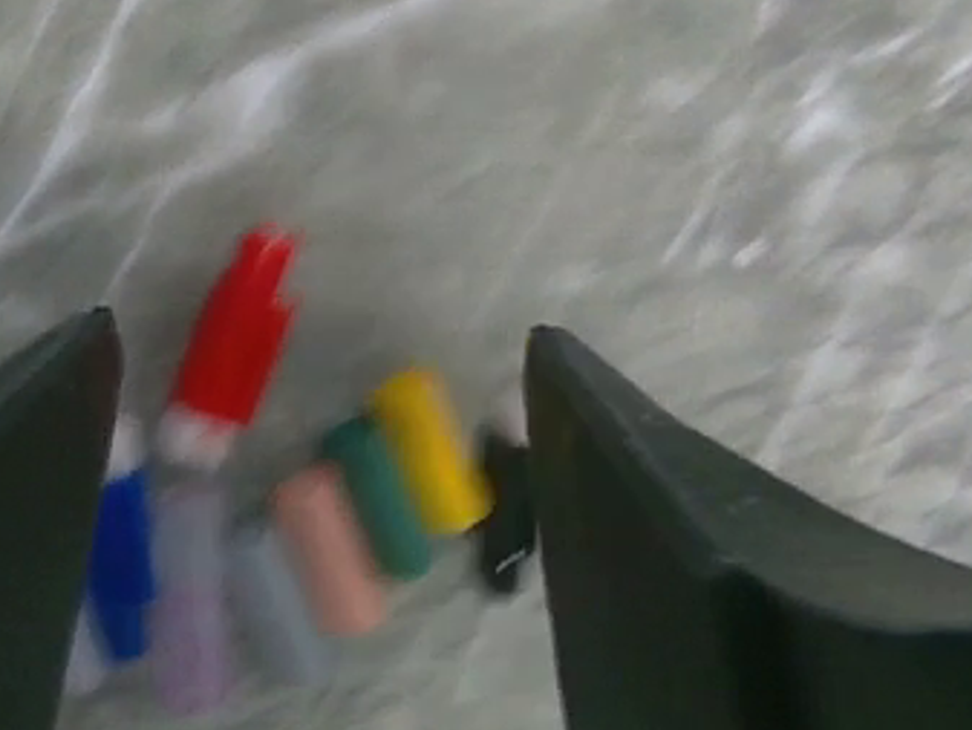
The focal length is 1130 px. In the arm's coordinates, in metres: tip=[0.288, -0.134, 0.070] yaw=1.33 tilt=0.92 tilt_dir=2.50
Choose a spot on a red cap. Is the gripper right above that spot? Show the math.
Red cap: pixel (243, 321)
Spot straight below the gripper: (199, 300)
Gap right in the picture ~ 0.006 m
Gap up in the picture ~ -0.003 m
Picture right, in the arm's axes = (cos(yaw), sin(yaw)) = (cos(1.33), sin(1.33)) = (0.238, 0.971)
Picture up, in the arm's axes = (-sin(yaw), cos(yaw)) = (-0.971, 0.238)
Move = gap right * picture right + gap up * picture up = 0.006 * (0.238, 0.971) + (-0.003) * (-0.971, 0.238) = (0.004, 0.005) m
Goal = tip + move = (0.288, -0.134) + (0.004, 0.005) = (0.292, -0.129) m
Length of the move = sqrt(0.004**2 + 0.005**2) = 0.006 m
Lined up (within 0.02 m)? 0.006 < 0.02, so yes
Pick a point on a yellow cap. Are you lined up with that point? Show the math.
Yellow cap: pixel (411, 405)
Spot straight below the gripper: (199, 300)
Gap right in the picture ~ 0.041 m
Gap up in the picture ~ -0.021 m
Picture right, in the arm's axes = (cos(yaw), sin(yaw)) = (cos(1.33), sin(1.33)) = (0.238, 0.971)
Picture up, in the arm's axes = (-sin(yaw), cos(yaw)) = (-0.971, 0.238)
Move = gap right * picture right + gap up * picture up = 0.041 * (0.238, 0.971) + (-0.021) * (-0.971, 0.238) = (0.030, 0.035) m
Goal = tip + move = (0.288, -0.134) + (0.030, 0.035) = (0.318, -0.099) m
Length of the move = sqrt(0.030**2 + 0.035**2) = 0.046 m
Lined up (within 0.02 m)? 0.046 >= 0.02, so no
